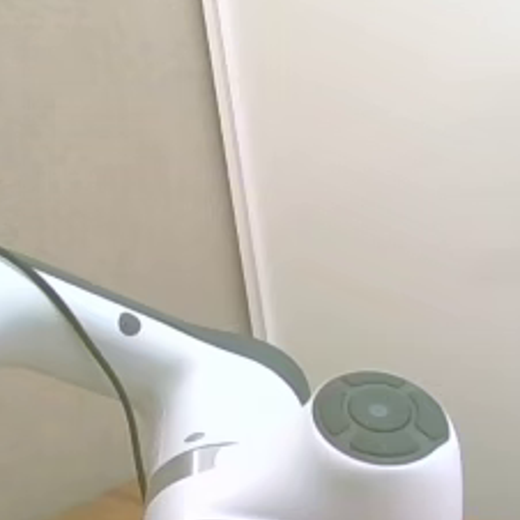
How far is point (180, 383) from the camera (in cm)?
53.6
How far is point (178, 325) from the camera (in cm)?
54.2
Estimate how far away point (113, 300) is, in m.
0.517
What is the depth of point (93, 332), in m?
0.504
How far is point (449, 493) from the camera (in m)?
0.465
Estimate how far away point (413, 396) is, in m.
0.466
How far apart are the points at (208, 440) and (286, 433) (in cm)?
5.4
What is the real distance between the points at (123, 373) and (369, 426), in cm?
16.4
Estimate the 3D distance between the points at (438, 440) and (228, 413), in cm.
12.4
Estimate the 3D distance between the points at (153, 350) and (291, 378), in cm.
8.7
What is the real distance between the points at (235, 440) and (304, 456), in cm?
5.7
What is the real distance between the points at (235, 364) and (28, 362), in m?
0.118
